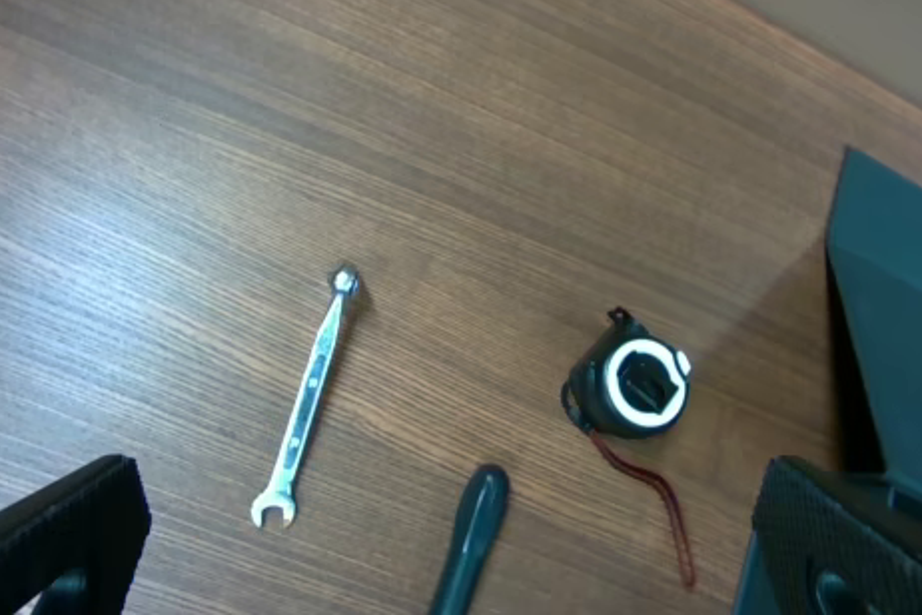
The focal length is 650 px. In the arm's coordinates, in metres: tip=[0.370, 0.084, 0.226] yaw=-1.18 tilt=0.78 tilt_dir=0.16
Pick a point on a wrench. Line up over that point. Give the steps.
Wrench: pixel (276, 498)
Where the gripper would land: (341, 464)
Offset right in the image ≈ -0.030 m
Offset up in the image ≈ -0.016 m
Image right, in the arm's axes = (cos(yaw), sin(yaw)) = (cos(-1.18), sin(-1.18)) = (0.381, -0.925)
Image up, in the arm's axes = (-sin(yaw), cos(yaw)) = (0.925, 0.381)
Move = offset right × image right + offset up × image up = -0.030 × (0.381, -0.925) + (-0.016) × (0.925, 0.381) = (-0.026, 0.022) m
New position = tip + move = (0.370, 0.084) + (-0.026, 0.022) = (0.344, 0.106) m
Distance to move = √((-0.026)² + 0.022²) = 0.034 m
Lined up already (within 0.02 m)? 0.034 ≥ 0.02, so no
